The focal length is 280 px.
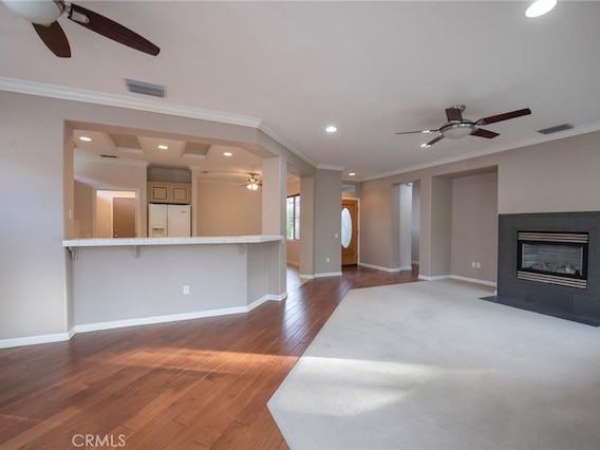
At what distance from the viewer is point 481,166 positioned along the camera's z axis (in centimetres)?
549

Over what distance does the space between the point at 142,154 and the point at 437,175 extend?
6418mm

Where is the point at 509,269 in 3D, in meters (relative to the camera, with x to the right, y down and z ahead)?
(3.60, 0.78, 4.93)

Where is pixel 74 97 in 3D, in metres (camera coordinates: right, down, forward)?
(-2.43, -1.37, 2.86)

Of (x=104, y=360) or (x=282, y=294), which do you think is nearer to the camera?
(x=104, y=360)

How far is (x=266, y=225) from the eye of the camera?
4.67 metres

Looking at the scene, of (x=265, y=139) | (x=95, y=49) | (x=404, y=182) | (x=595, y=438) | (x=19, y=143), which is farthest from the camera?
(x=404, y=182)

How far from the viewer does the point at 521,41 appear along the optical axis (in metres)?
2.18

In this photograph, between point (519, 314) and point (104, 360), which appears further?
point (519, 314)

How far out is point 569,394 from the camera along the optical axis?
215 cm

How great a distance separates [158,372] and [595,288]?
5.56 meters

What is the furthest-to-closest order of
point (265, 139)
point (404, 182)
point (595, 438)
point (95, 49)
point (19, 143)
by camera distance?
point (404, 182)
point (265, 139)
point (19, 143)
point (95, 49)
point (595, 438)

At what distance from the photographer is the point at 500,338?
320 cm

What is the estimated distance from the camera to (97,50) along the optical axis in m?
2.19

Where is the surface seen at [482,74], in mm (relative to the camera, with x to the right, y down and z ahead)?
(1683, -1397, 2644)

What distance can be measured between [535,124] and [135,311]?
591cm

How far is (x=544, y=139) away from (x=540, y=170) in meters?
0.48

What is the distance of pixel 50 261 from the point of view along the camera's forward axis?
279 centimetres

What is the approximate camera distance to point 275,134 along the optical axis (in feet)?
14.0

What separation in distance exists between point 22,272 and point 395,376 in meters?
3.74

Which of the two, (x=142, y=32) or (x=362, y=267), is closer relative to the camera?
(x=142, y=32)

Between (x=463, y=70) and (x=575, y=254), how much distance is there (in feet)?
11.8

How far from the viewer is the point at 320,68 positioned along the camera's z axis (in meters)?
2.48
